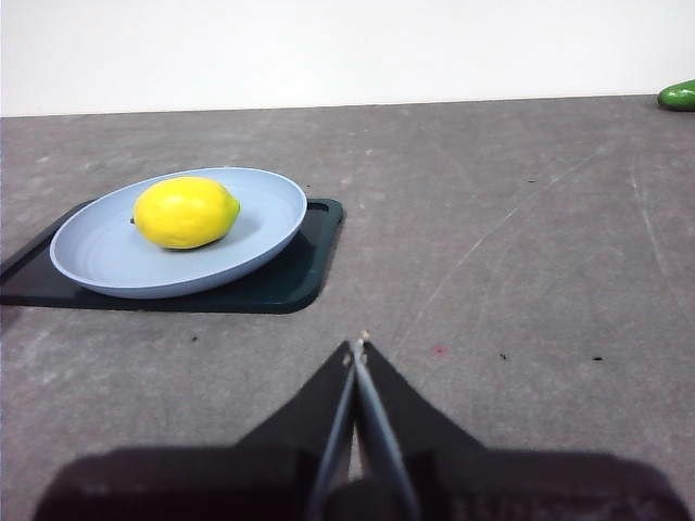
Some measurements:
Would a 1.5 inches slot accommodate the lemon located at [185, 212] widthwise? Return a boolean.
False
